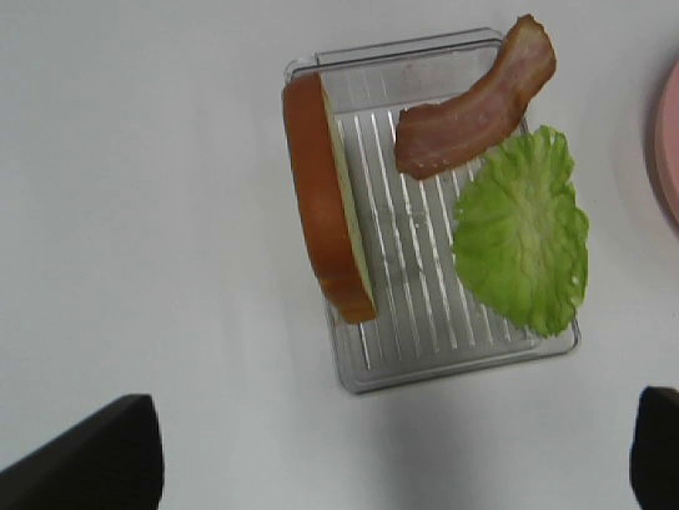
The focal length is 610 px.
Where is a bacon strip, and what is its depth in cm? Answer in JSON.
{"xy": [439, 136], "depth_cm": 39.9}
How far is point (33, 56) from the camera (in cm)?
40.3
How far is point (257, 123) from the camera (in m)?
0.402
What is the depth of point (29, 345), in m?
0.365
